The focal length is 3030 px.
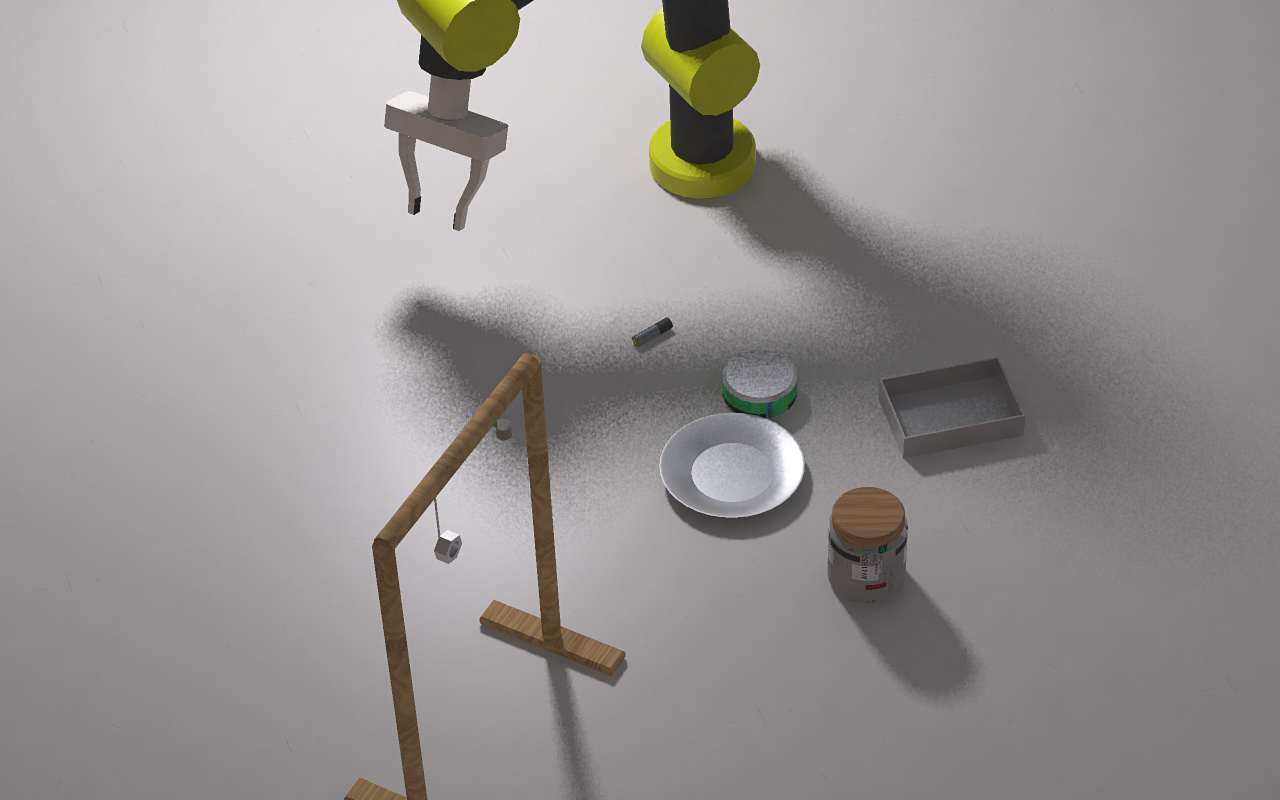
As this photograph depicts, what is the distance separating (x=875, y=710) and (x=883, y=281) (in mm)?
650

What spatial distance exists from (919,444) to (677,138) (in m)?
0.549

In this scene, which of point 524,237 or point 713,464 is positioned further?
point 524,237

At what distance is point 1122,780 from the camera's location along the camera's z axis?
305.1 centimetres

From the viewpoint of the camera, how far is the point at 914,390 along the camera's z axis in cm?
344.5

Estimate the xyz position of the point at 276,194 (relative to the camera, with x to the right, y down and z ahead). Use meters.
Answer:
(-0.447, -0.252, 3.727)

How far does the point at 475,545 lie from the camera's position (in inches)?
130.08

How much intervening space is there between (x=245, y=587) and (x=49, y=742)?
0.910 feet

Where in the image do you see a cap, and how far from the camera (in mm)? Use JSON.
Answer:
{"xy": [503, 429], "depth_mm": 2881}

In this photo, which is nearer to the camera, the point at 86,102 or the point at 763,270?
the point at 763,270

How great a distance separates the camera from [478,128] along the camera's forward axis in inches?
136.18

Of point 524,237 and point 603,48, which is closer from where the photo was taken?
point 524,237

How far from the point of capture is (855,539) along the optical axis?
3.160 meters

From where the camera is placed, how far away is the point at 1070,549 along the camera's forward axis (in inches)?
128.87

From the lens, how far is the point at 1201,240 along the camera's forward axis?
11.863ft

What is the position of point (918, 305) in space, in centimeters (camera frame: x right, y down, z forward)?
(32.6, -11.1, 355.1)

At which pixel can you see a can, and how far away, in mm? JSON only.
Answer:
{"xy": [759, 383], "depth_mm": 3418}

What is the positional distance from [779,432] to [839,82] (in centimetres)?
64.1

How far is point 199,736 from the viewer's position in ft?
10.261
